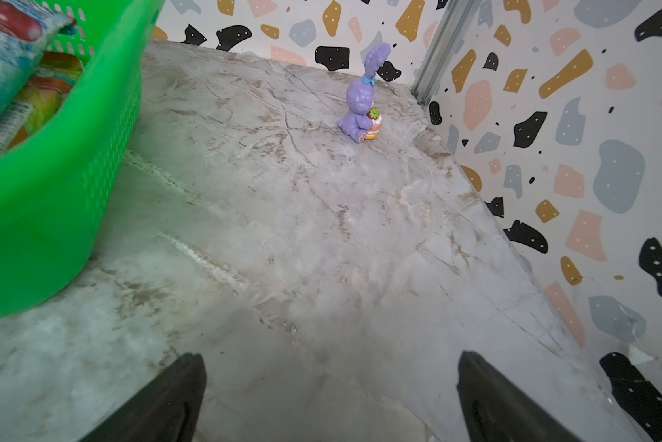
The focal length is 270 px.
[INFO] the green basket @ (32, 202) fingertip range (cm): 10.4
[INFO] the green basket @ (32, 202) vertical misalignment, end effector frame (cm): 5.6 up
